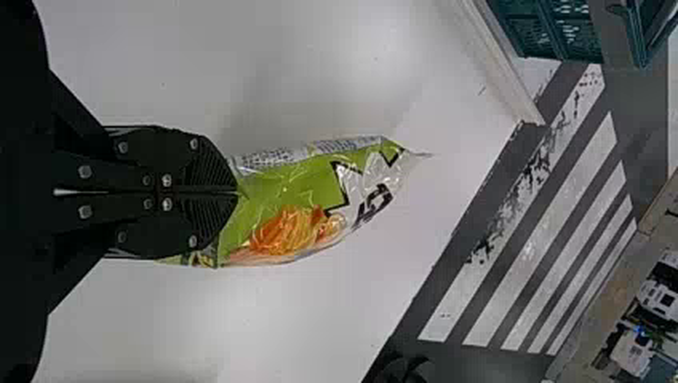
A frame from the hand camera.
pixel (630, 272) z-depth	5650 mm
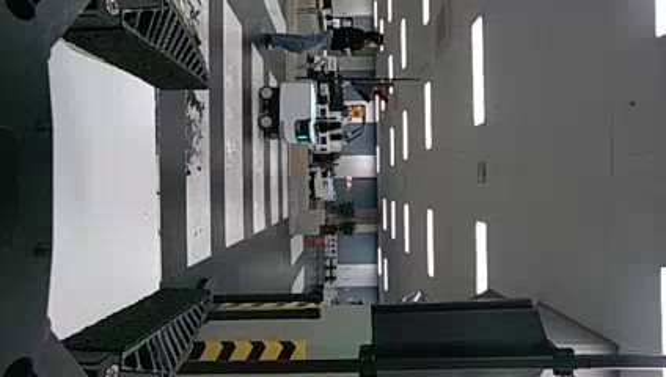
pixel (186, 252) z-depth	2282 mm
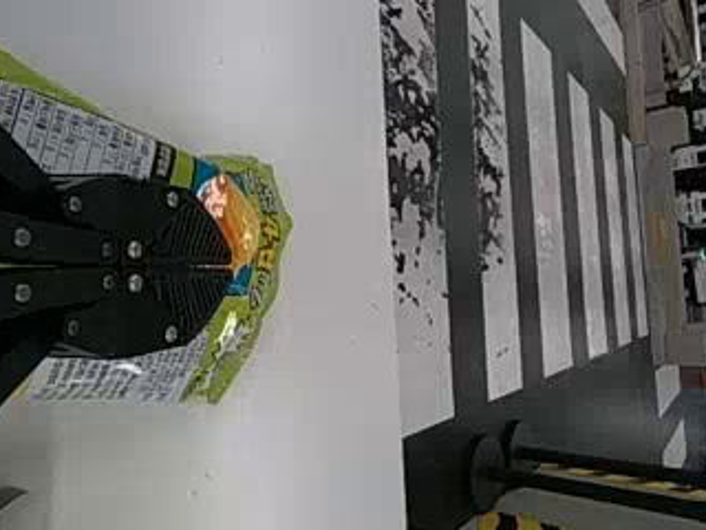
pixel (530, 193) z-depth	2845 mm
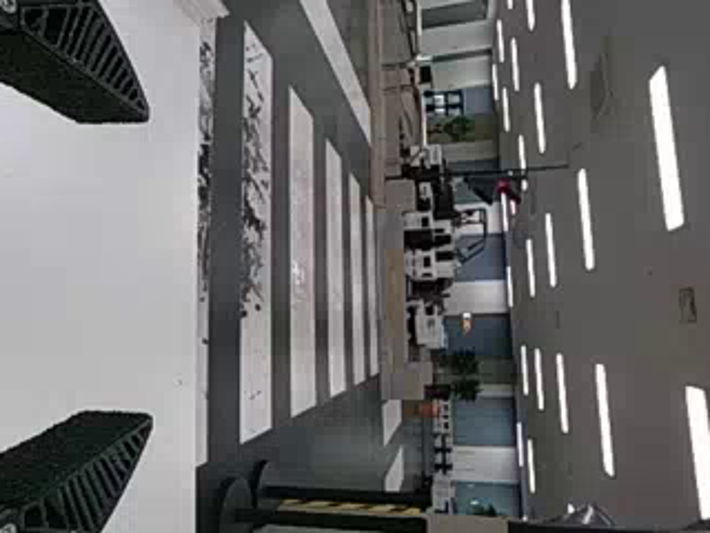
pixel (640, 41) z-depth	4271 mm
